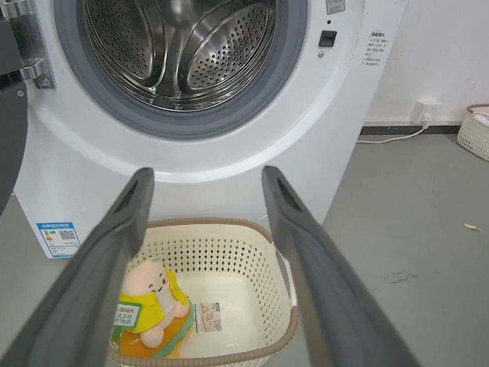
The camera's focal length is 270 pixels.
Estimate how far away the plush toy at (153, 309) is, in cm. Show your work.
Physical size ≈ 14.2 cm
Edge pixels: (132, 270), (174, 346)
Apparent size = √((174 − 132)² + (346 − 270)²) = 87 px
Depth = focal length × physical size / apparent size = 270 × 14.2 / 87 = 44.1 cm
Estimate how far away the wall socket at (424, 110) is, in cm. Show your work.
Physical size ≈ 10.7 cm
Edge pixels: (418, 124), (431, 99)
Apparent size = √((431 − 418)² + (124 − 99)²) = 28 px
Depth = focal length × physical size / apparent size = 270 × 10.7 / 28 = 103.2 cm
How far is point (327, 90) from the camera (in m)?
0.428
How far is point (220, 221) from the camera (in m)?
0.530
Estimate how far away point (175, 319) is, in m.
0.448
